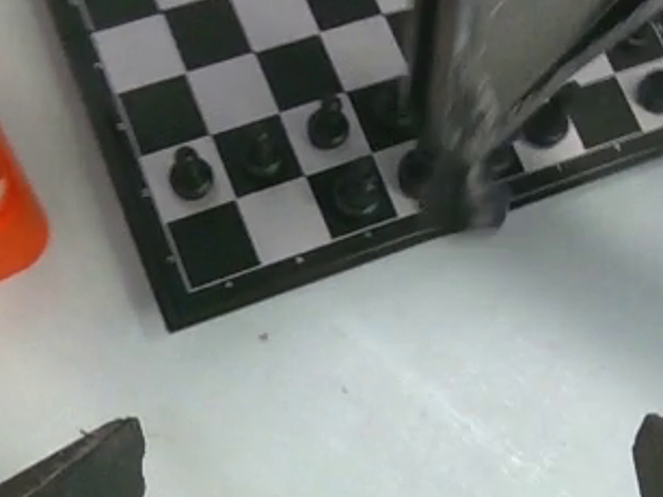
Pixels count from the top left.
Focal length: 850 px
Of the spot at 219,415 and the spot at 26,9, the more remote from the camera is the spot at 26,9.
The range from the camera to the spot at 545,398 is 41.1 cm.
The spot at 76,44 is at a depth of 43.4 cm.
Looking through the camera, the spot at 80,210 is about 42.8 cm away.
